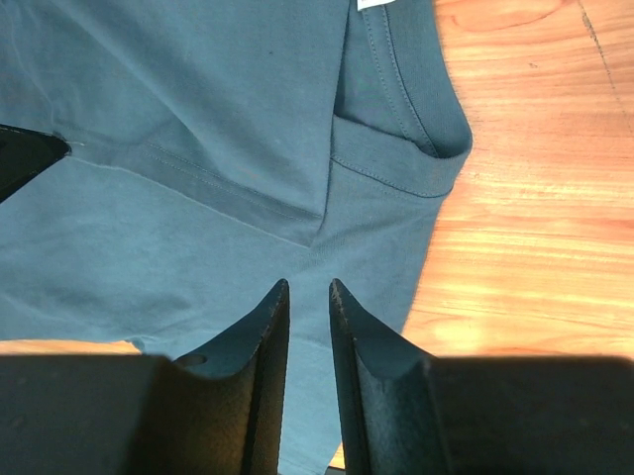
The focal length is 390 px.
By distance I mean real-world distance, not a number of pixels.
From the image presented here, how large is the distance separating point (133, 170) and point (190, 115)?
2.49 inches

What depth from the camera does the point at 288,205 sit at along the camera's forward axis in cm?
24.3

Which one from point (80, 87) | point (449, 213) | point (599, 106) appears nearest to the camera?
point (599, 106)

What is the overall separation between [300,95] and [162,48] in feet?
0.277

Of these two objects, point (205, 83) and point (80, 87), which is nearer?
point (205, 83)

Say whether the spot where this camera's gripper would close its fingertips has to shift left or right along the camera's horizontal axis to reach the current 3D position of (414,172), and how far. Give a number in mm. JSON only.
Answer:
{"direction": "right", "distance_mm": 57}

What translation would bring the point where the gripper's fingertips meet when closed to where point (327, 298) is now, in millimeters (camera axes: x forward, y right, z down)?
(118, 11, 23)

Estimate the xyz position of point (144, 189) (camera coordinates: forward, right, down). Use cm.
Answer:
(26.5, -11.7, -3.2)

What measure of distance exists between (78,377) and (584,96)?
22.2cm

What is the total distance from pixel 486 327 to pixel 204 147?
213 millimetres

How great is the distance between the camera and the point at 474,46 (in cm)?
18.1

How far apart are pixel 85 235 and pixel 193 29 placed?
184mm

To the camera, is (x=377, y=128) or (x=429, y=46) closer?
(x=429, y=46)

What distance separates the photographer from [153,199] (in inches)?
10.54

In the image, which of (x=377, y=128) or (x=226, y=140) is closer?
(x=377, y=128)

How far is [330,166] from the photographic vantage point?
0.737 ft

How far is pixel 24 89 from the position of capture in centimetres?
25.3

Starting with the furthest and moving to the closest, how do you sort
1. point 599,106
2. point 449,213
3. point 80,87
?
point 80,87 → point 449,213 → point 599,106

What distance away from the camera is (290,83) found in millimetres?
209

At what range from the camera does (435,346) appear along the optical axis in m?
0.264

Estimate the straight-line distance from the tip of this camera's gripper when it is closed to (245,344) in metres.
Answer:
0.068

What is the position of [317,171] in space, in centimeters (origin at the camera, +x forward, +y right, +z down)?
(22.8, 0.3, -3.8)

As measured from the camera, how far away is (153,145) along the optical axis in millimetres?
247

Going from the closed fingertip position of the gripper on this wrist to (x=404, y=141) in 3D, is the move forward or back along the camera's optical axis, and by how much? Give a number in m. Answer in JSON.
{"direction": "forward", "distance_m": 0.057}

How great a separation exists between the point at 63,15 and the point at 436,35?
8.33 inches

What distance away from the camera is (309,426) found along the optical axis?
334mm

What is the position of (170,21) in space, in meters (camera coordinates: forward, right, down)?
(0.209, -0.078, -0.118)
